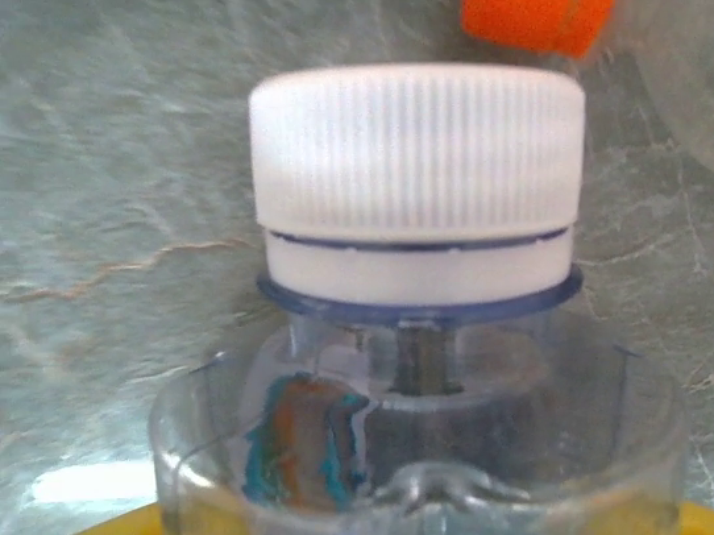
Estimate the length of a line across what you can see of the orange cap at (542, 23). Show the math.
Real span ≈ 1.8 cm
Endpoints: (463, 23), (606, 23)
Apparent span = 606 - 463 = 143 px
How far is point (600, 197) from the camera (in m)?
0.09
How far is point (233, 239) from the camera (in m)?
0.09
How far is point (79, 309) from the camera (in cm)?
9.0
